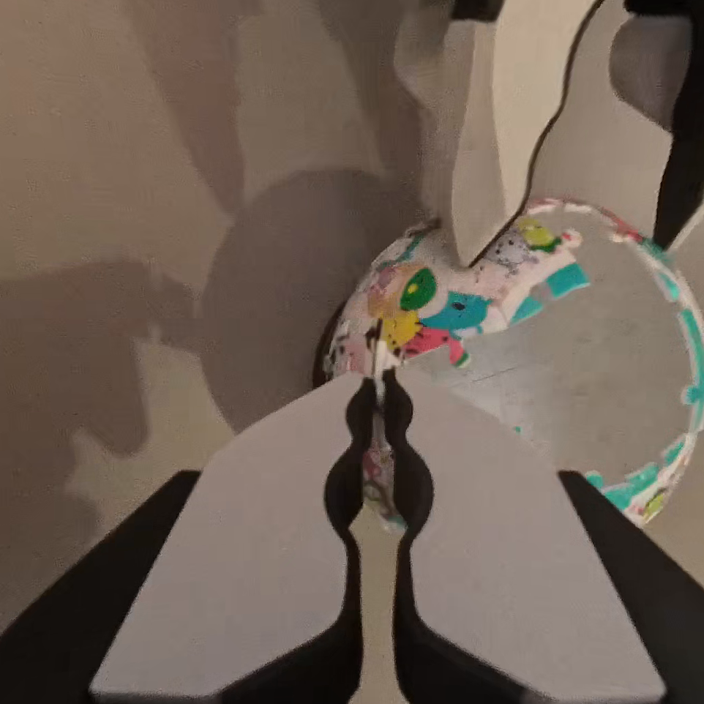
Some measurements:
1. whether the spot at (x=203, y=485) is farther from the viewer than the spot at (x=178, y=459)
No
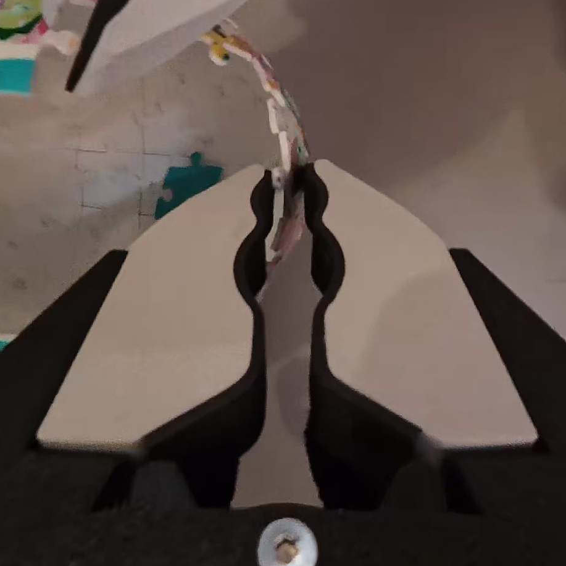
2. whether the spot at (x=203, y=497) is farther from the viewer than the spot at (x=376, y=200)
Yes
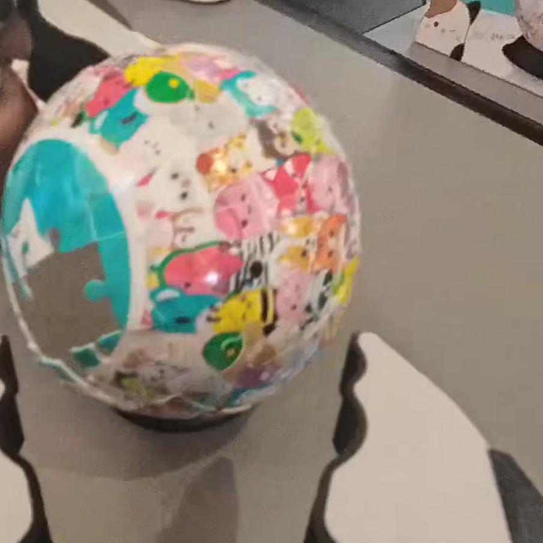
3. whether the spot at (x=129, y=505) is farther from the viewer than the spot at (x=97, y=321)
Yes
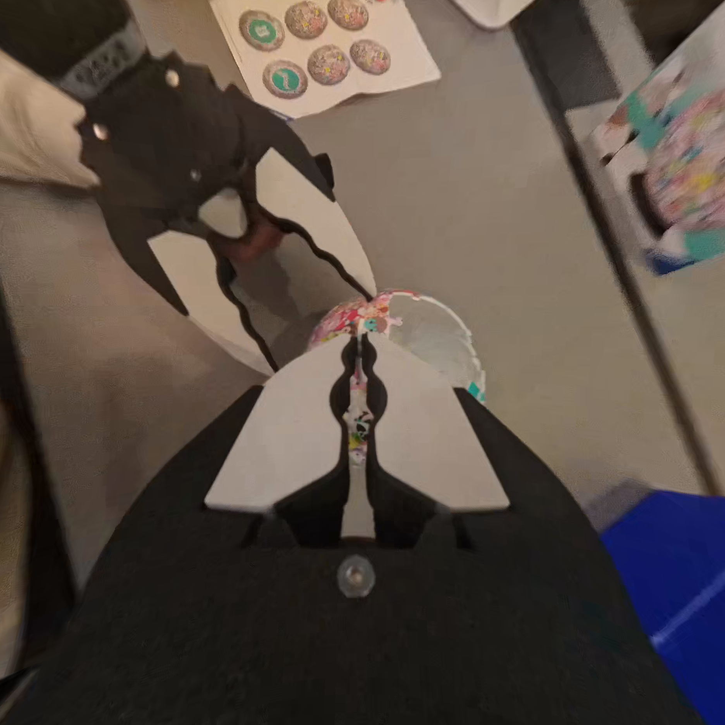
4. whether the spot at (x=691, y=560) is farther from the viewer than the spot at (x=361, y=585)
Yes
